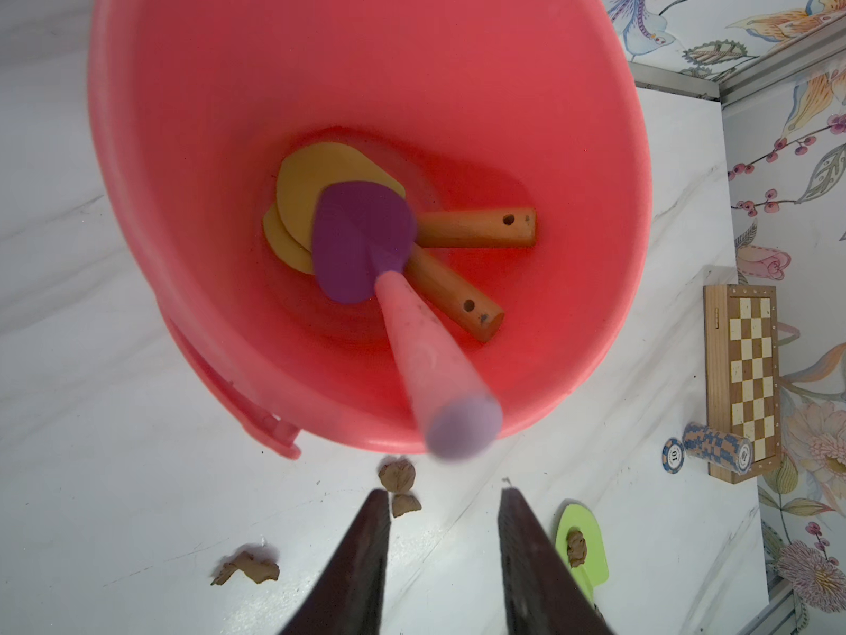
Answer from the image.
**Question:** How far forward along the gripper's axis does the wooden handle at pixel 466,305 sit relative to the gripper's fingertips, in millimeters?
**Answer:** The fingertips would draw level with the wooden handle at pixel 466,305 after a forward move of 101 mm.

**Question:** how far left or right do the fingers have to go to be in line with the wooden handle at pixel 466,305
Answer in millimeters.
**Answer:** Compared with the fingertips, the wooden handle at pixel 466,305 sits off to the side by 11 mm to the right.

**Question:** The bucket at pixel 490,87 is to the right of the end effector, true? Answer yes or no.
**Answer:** Yes

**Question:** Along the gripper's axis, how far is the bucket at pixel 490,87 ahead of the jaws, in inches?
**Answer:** Along the gripper's pointing direction, the bucket at pixel 490,87 lies ahead of the fingertips by 7.1 in.

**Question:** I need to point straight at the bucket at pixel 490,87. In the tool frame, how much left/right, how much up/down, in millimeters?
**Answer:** The alignment correction needed for the bucket at pixel 490,87 in the gripper's own frame is 27 mm to the right and 103 mm up.

